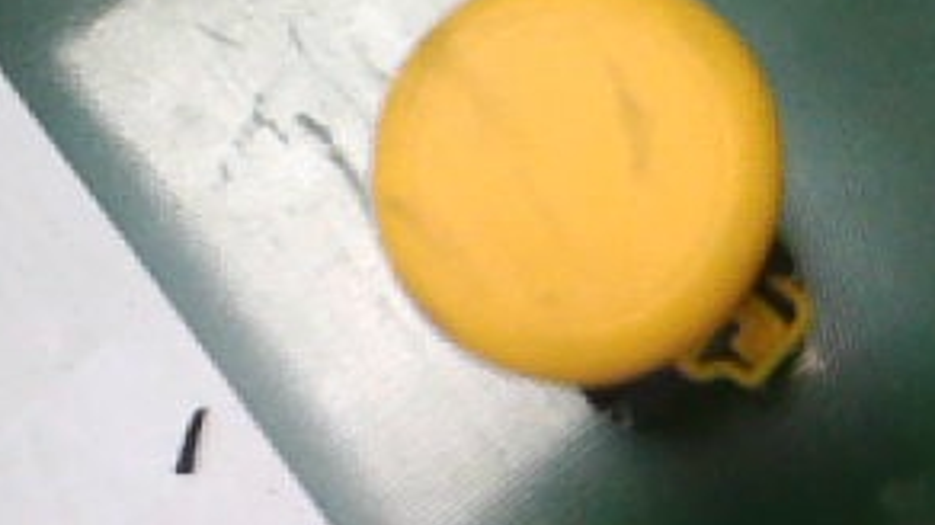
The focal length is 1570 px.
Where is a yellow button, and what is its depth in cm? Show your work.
Location: (577, 152)
Edges: (376, 176), (779, 176)
Size in the image = 779 - 376 = 403 px
Physical size ≈ 3.5 cm
Distance from the camera = focal length * physical size / size in the image = 1570 * 3.5 / 403 = 13.6 cm
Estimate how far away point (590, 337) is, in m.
0.133
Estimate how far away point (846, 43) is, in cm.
21.7
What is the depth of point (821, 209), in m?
0.214
